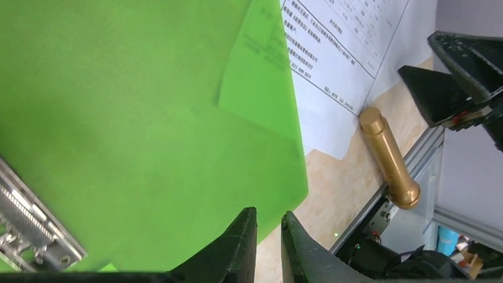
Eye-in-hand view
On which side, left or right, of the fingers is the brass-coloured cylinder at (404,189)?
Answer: right
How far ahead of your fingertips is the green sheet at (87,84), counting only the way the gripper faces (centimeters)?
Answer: 6.9
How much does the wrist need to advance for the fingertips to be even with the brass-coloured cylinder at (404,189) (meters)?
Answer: 0.217
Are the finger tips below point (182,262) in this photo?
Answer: No.
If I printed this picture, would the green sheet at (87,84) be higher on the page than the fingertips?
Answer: Yes.
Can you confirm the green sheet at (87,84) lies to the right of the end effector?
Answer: No.
